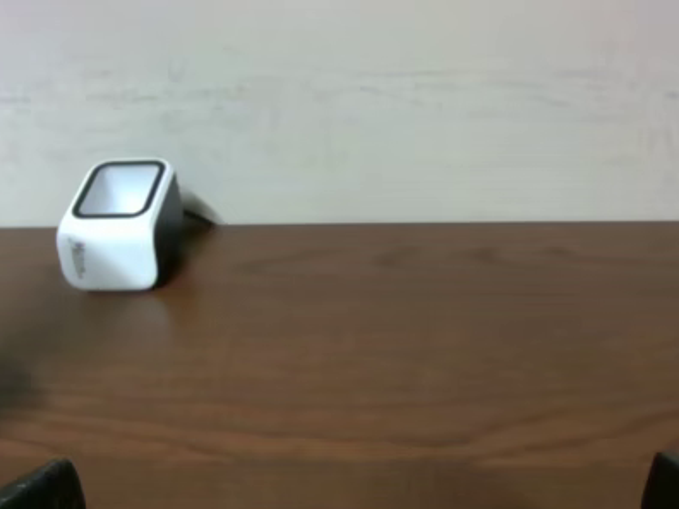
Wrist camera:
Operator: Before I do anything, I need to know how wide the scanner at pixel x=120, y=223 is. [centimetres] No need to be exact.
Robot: 10
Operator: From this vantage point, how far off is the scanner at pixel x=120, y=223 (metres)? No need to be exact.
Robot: 0.46
